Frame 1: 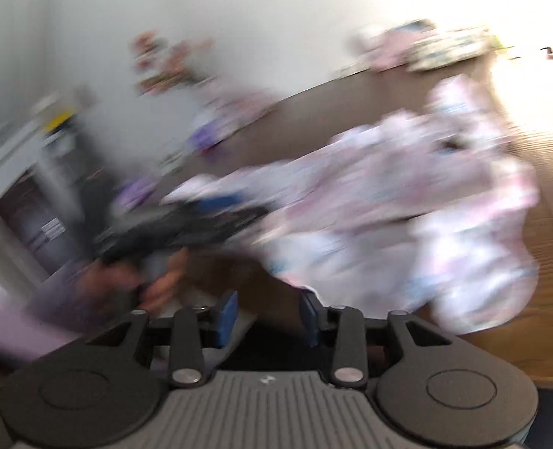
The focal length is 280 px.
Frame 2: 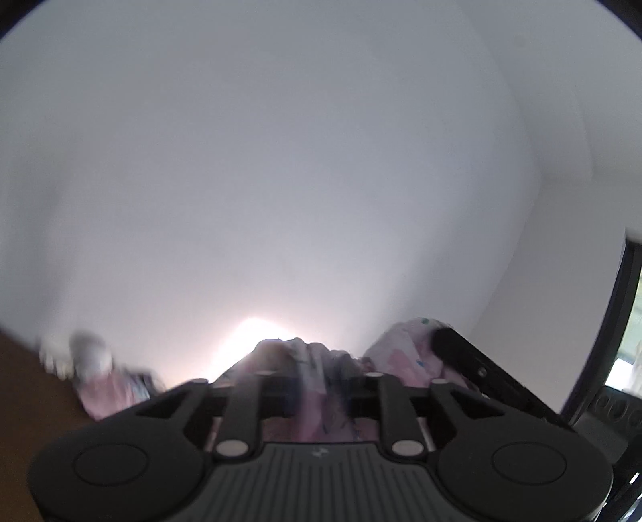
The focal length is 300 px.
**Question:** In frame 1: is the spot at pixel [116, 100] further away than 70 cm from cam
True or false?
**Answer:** True.

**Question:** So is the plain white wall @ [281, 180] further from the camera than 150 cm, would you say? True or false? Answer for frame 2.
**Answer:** False.

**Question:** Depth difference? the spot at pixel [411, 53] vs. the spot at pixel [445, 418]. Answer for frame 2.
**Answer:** 65.6 cm.

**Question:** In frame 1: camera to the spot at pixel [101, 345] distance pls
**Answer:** 6.5 cm.

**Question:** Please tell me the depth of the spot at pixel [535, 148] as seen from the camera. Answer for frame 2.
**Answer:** 118.1 cm.

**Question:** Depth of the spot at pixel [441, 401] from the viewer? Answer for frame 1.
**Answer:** 4.0 cm.

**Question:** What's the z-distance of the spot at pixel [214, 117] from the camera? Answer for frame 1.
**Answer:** 89.4 cm.

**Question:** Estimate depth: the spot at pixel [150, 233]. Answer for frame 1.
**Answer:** 22.2 cm.

